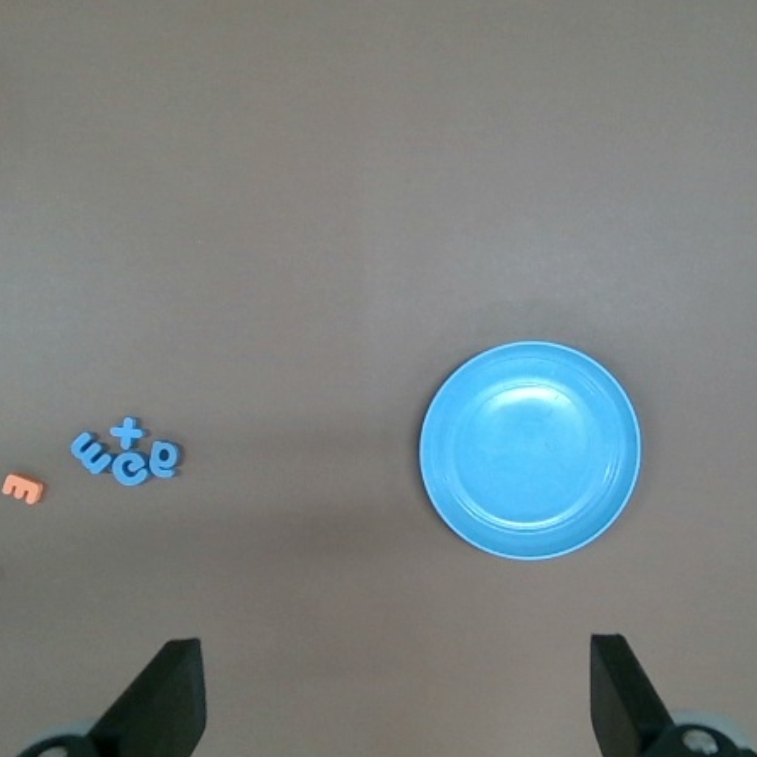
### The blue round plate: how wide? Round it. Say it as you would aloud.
twenty centimetres

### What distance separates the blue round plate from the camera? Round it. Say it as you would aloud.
sixty centimetres

